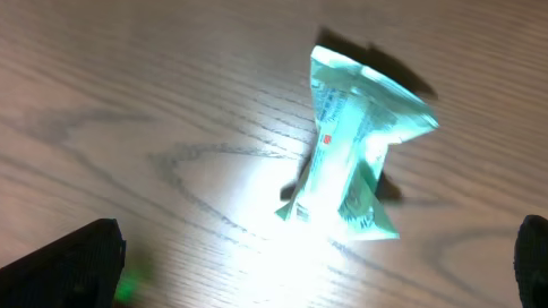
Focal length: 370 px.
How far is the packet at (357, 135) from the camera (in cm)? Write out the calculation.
True span ≈ 10.2 cm
Edge pixels: (323, 232), (380, 74)
Span in the image = sqrt((380 - 323)^2 + (232 - 74)^2) = 168 px
Distance from the camera = focal length * true span / span in the image = 370 * 10.2 / 168 = 22.5 cm
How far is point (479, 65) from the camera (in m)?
0.23
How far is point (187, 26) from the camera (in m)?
0.24
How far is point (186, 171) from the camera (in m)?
0.27
